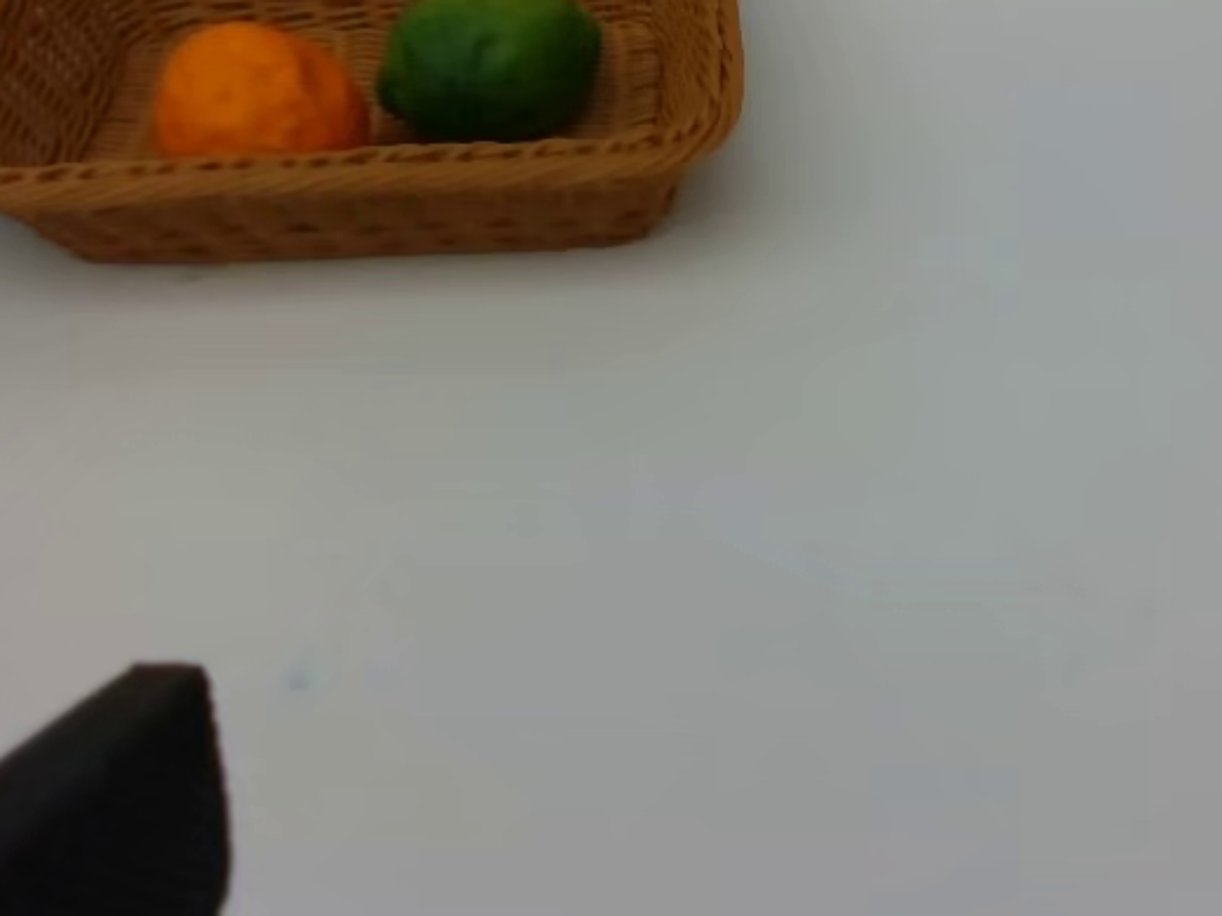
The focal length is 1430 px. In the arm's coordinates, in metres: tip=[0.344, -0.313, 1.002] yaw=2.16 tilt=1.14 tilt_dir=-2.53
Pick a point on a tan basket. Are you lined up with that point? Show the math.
Tan basket: at (368, 215)
Spot straight below the gripper: below the image
Gap right in the image ~ -0.130 m
Gap up in the image ~ 0.332 m
Image right, in the arm's axes = (cos(yaw), sin(yaw)) = (cos(2.16), sin(2.16)) = (-0.556, 0.831)
Image up, in the arm's axes = (-sin(yaw), cos(yaw)) = (-0.831, -0.556)
Move = gap right * image right + gap up * image up = -0.130 * (-0.556, 0.831) + 0.332 * (-0.831, -0.556) = (-0.204, -0.293) m
New position = tip + move = (0.344, -0.313) + (-0.204, -0.293) = (0.140, -0.606) m
Length of the move = sqrt((-0.204)**2 + (-0.293)**2) = 0.357 m
Lined up (within 0.02 m)? 0.357 >= 0.02, so no
